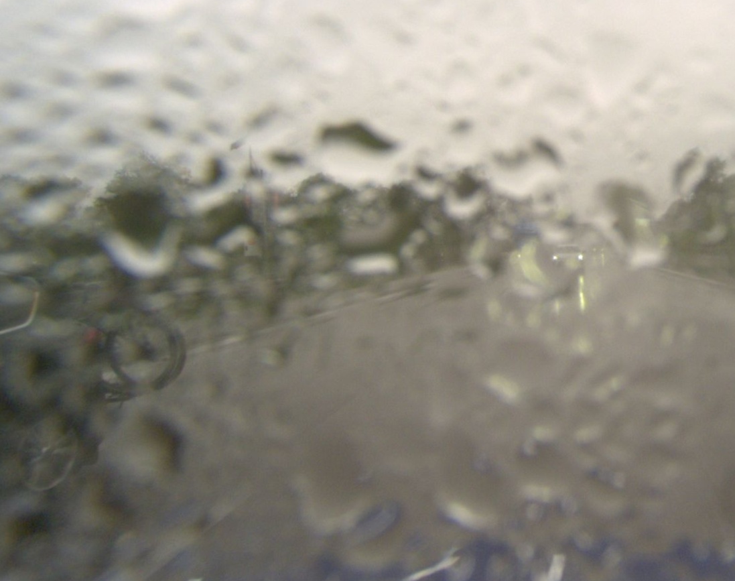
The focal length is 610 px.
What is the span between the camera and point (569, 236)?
8522 mm

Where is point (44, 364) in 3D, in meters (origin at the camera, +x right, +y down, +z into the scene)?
(-1.92, 0.45, 4.86)

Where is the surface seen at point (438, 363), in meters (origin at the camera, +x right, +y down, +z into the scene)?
(1.15, 1.06, 9.10)

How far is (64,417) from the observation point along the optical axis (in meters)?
4.85

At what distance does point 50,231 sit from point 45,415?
2281 centimetres

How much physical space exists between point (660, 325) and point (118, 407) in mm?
9011

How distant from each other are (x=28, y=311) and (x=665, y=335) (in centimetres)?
852

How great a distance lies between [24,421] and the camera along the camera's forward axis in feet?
15.0

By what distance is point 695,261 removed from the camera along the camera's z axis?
27.8 m

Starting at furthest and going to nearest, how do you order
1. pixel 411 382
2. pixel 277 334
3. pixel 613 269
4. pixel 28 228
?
pixel 28 228
pixel 277 334
pixel 411 382
pixel 613 269

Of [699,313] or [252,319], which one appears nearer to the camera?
[699,313]

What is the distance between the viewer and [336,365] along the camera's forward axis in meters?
9.35

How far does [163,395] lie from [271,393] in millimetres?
2039

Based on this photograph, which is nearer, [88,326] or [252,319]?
[88,326]

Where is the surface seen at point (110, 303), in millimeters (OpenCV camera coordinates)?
(-1925, 78, 5981)

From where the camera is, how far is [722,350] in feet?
30.1

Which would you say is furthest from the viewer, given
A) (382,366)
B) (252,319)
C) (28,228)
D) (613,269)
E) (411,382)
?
(28,228)

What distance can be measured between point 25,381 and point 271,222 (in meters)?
20.2

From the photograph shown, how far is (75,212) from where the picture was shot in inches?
1010

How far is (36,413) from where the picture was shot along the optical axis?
5.19m

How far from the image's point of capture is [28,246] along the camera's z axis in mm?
22348

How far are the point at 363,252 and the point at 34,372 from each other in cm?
4818

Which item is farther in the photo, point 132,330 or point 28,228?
point 28,228
